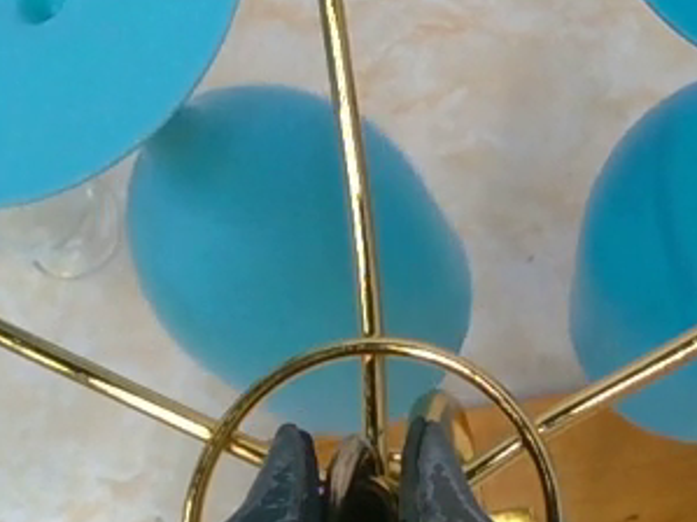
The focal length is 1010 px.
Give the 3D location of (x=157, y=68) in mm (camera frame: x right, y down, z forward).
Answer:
(-29, -29, 155)

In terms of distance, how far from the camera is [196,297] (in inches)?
9.53

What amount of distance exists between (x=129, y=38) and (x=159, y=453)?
1.225 ft

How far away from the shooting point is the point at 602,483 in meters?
0.431

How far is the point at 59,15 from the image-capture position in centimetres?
16.8

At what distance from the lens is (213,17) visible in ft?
0.507

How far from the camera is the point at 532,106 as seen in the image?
1.698 ft

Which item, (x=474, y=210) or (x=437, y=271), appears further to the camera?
(x=474, y=210)

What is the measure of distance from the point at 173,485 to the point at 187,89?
0.376m

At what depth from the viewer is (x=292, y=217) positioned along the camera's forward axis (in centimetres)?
23.2

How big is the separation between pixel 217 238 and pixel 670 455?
27.4cm

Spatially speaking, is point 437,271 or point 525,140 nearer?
point 437,271

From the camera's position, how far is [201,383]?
510mm

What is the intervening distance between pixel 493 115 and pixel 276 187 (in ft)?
1.013

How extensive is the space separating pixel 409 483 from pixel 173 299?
0.140m

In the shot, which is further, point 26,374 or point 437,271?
point 26,374

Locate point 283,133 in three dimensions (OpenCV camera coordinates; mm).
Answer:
(-15, -29, 236)

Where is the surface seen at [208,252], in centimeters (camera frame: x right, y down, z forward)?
(-3.2, -0.2, 23.5)

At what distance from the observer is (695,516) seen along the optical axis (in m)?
0.419

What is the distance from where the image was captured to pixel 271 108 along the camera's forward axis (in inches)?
9.49
